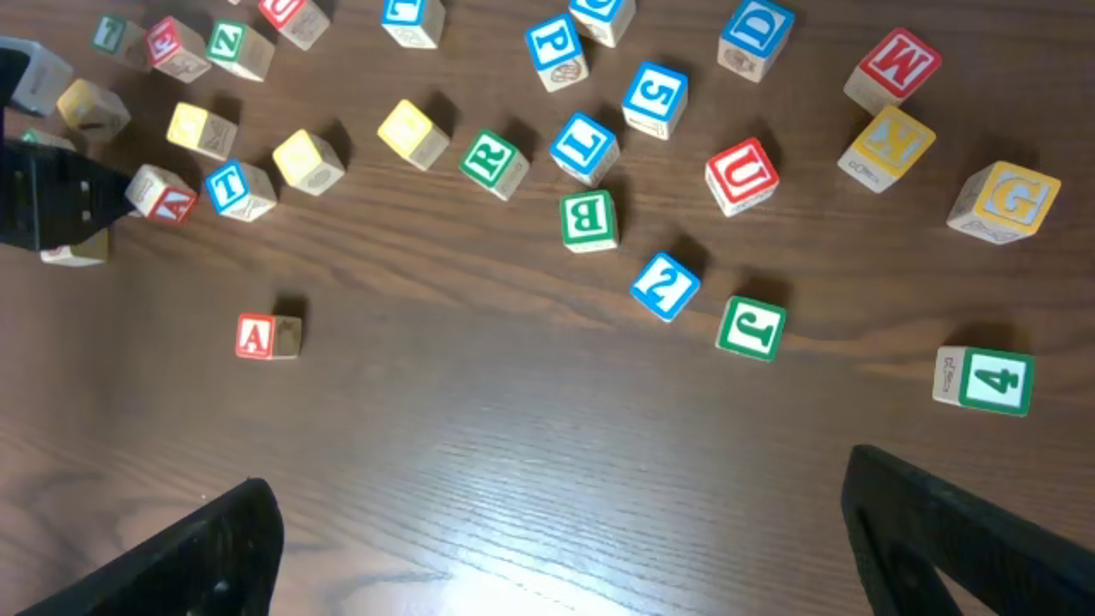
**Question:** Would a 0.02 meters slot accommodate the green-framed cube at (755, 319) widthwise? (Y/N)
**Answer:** N

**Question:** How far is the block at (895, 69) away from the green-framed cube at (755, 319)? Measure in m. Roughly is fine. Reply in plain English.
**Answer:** My estimate is 0.15 meters.

